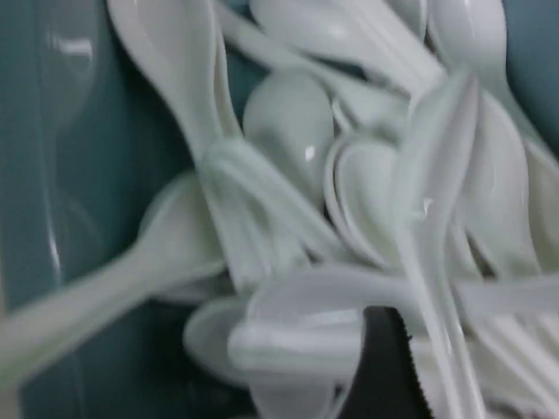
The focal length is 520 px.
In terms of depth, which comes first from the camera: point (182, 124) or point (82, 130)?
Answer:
point (82, 130)
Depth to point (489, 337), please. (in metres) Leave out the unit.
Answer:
0.169
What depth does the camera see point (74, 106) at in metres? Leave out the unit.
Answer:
0.154
